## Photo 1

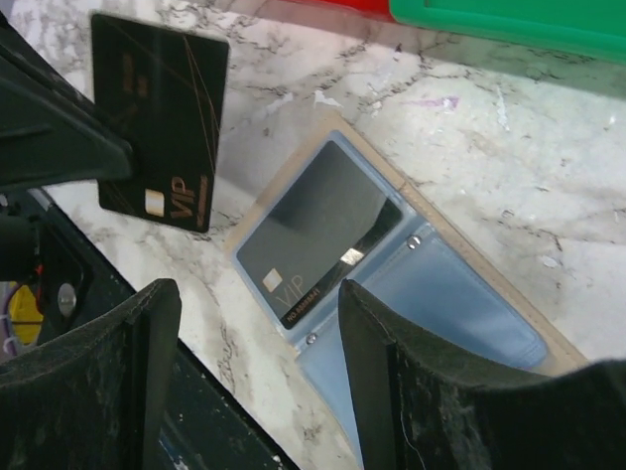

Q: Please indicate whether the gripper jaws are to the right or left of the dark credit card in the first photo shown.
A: right
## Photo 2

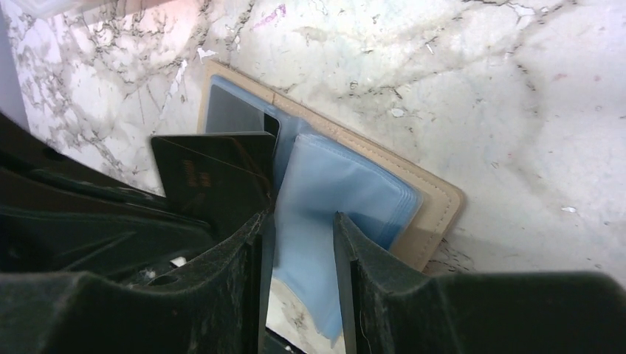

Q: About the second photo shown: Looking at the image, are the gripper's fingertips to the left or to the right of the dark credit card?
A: right
